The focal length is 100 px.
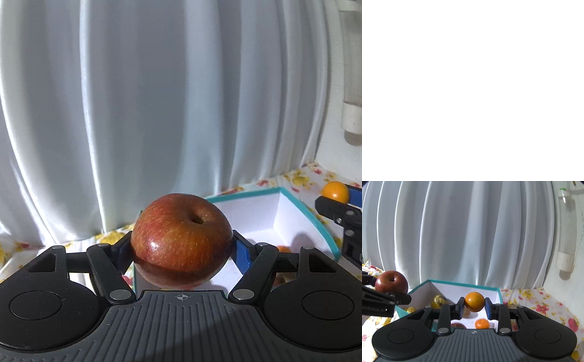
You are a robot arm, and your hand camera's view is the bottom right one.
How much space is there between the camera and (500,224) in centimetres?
42.7

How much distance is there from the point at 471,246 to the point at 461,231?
0.273 feet

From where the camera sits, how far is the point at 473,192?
37.3 centimetres

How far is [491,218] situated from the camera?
0.42m

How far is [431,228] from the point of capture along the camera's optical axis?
1.333 feet

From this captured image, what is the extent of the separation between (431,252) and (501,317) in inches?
17.71

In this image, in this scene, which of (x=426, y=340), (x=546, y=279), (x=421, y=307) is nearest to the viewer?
(x=426, y=340)

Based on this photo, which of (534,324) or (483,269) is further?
(483,269)

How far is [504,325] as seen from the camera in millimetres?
60

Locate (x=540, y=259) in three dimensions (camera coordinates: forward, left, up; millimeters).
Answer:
(502, -378, 71)

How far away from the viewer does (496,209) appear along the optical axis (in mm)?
407

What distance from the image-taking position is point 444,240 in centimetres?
44.4

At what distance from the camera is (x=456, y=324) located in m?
0.25

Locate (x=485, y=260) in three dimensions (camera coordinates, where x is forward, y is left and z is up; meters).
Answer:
(0.493, -0.058, 0.054)

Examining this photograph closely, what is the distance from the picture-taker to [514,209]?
0.39 meters

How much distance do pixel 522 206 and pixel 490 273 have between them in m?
0.38

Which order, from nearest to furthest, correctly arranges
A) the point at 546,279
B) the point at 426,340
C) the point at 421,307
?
1. the point at 426,340
2. the point at 421,307
3. the point at 546,279

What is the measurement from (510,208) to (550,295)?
0.51m

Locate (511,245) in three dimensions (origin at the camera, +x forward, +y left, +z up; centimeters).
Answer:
(45.7, -18.1, 12.2)

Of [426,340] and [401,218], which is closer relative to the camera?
[426,340]

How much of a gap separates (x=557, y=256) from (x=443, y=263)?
54.2cm

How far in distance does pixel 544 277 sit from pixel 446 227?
24.63 inches
